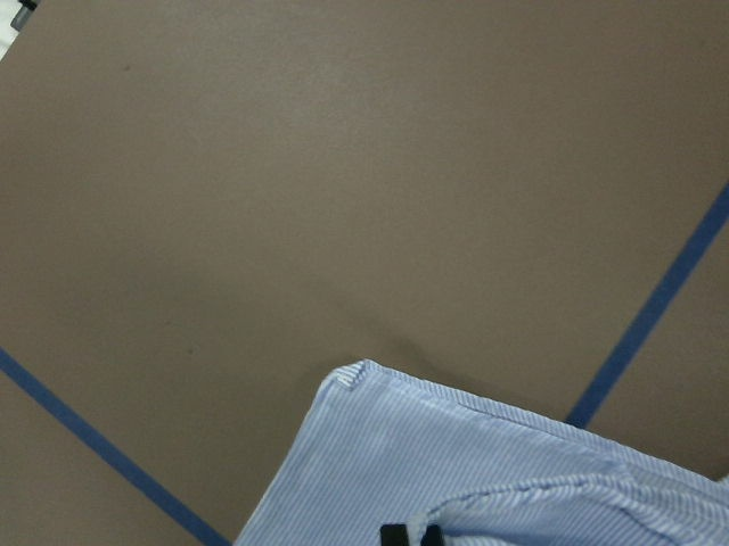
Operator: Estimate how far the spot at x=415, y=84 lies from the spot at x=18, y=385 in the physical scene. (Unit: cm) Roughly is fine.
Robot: About 29 centimetres
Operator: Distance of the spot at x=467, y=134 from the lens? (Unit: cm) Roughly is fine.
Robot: About 28 centimetres
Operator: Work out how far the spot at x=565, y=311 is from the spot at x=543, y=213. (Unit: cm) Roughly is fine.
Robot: About 5 centimetres
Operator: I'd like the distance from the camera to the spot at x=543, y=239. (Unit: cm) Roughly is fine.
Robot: About 27 centimetres
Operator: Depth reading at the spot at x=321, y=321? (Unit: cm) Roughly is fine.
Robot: About 28 centimetres
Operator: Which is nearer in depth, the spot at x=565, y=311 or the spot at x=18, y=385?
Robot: The spot at x=565, y=311
